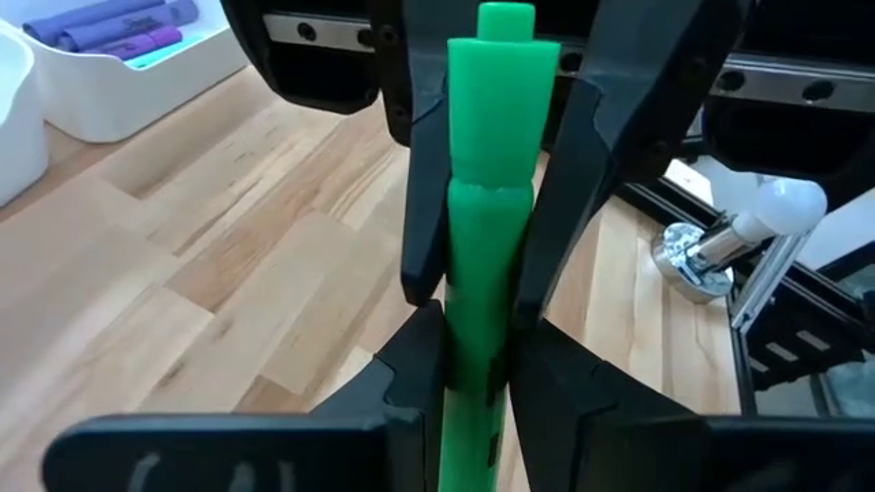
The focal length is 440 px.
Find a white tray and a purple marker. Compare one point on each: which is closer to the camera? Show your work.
White tray: pixel (22, 135), depth ≈ 25.5 cm
Purple marker: pixel (79, 38), depth ≈ 33.7 cm
Compare the depths: 25.5 < 33.7
Closer to the camera: white tray
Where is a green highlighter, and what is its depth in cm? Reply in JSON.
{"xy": [502, 63], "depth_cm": 7.0}
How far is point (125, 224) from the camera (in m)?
0.294
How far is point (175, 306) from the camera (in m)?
0.279
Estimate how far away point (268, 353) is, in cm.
28.6
